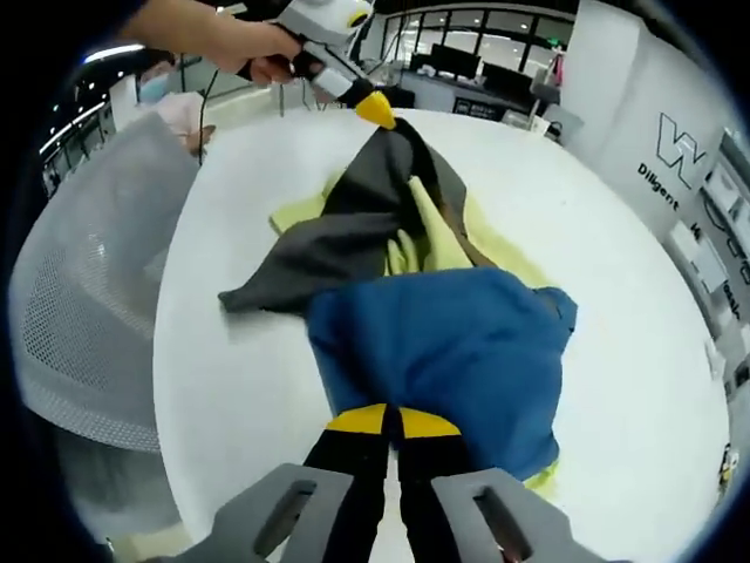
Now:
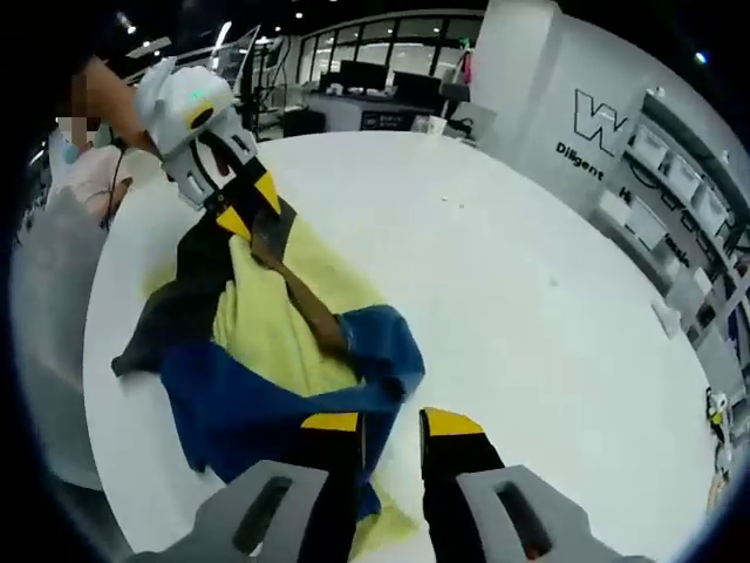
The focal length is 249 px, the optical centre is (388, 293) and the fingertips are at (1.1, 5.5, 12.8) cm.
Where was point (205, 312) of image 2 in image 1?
[375, 256]
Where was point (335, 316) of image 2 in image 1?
[533, 290]
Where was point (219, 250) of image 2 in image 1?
[389, 195]
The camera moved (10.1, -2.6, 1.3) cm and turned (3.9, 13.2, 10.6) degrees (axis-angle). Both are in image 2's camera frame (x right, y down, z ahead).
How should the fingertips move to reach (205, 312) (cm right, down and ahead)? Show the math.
Match in image 1: (375, 256)
Lens distortion: too large to triangulate
Depth ≈ 17.4 cm
Right of the camera ≈ -16.0 cm
Down from the camera ≈ 1.6 cm
From the fingertips = (right, down, depth) - fingertips = (-16.0, 1.6, 17.4) - (1.1, 5.5, 12.8) = (-17.1, -3.9, 4.6) cm
If I closed now, would that point be between the fingertips? no
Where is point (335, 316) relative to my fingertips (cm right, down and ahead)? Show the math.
Match in image 1: (533, 290)
Lens distortion: too large to triangulate
Depth ≈ 19.7 cm
Right of the camera = (x - centre x) · depth / focal length = (335 - 388) · 19.7 / 249 = -4.2 cm
Down from the camera = (y - centre y) · depth / focal length = (316 - 293) · 19.7 / 249 = 1.8 cm
From the fingertips = (right, down, depth) - fingertips = (-4.2, 1.8, 19.7) - (1.1, 5.5, 12.8) = (-5.3, -3.7, 6.9) cm
If I closed now, would that point be between the fingertips? no
